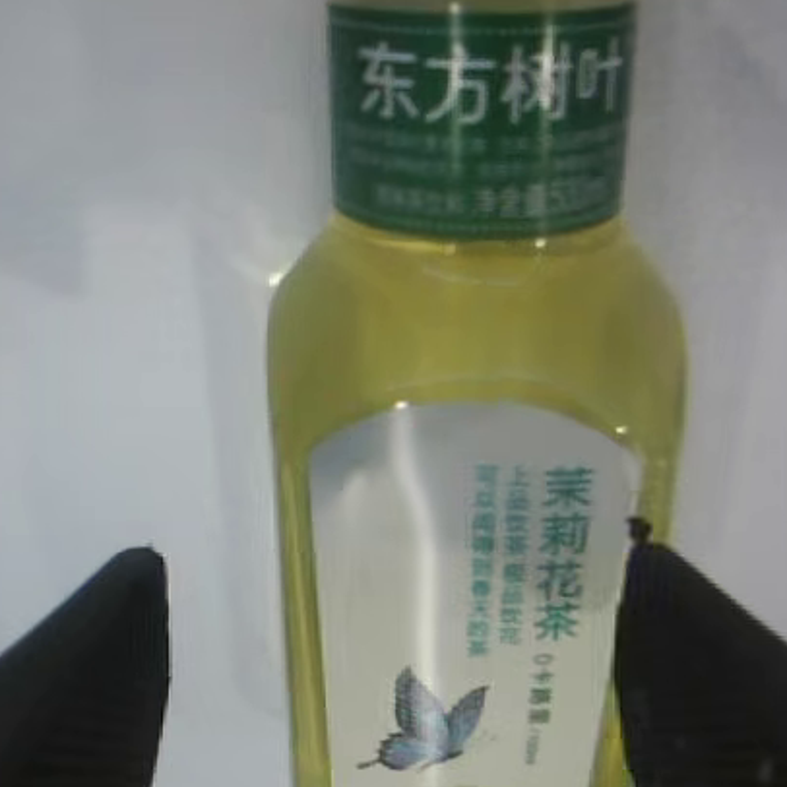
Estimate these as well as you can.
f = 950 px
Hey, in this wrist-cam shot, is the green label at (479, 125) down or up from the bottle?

Up.

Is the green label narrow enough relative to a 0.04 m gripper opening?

Yes.

